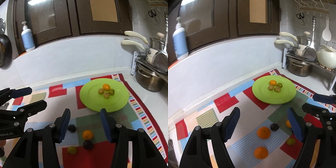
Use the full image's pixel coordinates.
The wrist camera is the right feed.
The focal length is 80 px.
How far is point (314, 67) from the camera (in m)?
0.571
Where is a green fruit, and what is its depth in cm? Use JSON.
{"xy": [291, 141], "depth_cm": 18.6}
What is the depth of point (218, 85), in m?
0.332
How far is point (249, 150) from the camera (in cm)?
18.4
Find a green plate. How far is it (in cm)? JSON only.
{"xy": [285, 97], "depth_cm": 35.4}
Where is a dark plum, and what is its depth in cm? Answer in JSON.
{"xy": [274, 127], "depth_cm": 22.9}
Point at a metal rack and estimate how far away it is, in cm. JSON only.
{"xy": [309, 60], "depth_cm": 41.4}
